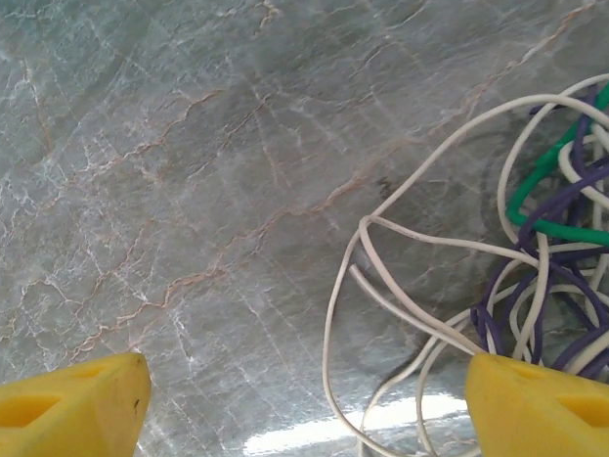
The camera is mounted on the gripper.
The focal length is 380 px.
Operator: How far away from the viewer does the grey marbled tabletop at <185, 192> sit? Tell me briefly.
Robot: Around 14.3 centimeters.
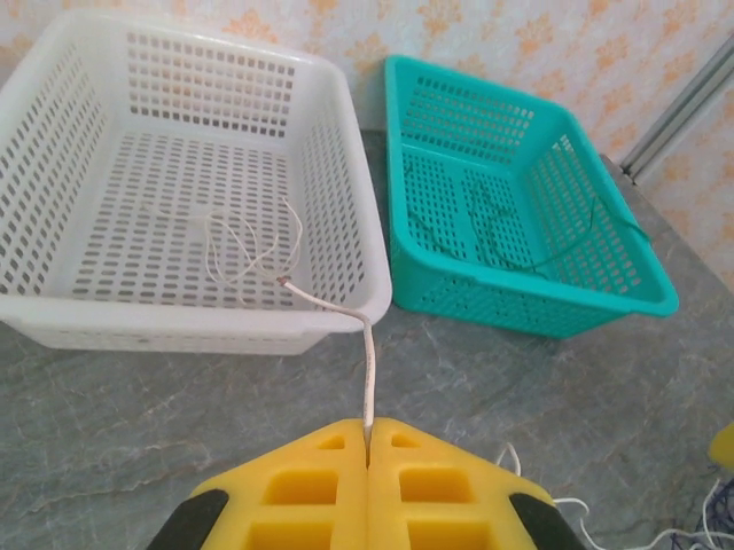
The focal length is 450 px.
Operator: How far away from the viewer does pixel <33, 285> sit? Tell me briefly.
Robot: Around 31.1 centimeters.
